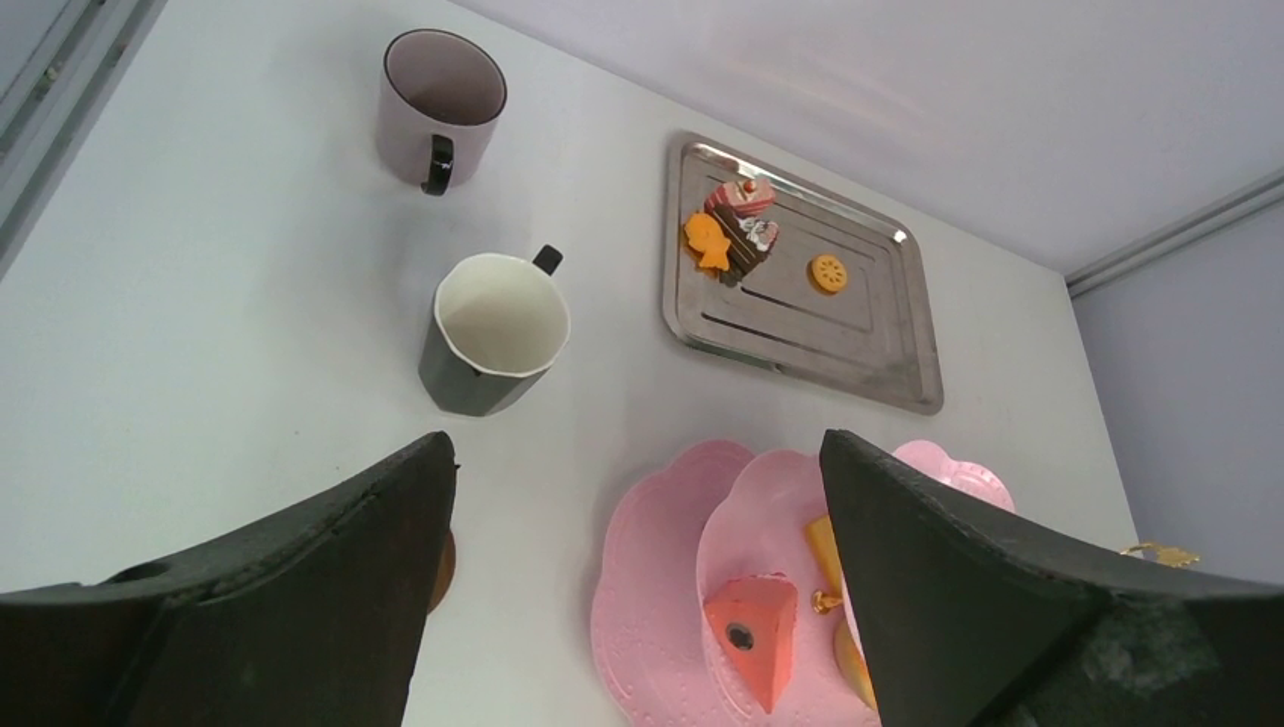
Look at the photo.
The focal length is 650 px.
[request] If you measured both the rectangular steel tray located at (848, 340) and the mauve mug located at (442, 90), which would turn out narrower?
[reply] mauve mug
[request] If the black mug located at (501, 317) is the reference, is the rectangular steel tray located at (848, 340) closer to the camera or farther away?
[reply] farther
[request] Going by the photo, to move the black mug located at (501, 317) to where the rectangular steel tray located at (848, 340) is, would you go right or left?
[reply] right
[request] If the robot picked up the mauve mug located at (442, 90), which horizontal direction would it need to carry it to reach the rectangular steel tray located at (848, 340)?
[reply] right
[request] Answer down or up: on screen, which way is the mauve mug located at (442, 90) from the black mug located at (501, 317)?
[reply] up
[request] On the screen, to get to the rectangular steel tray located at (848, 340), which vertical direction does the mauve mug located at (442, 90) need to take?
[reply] down
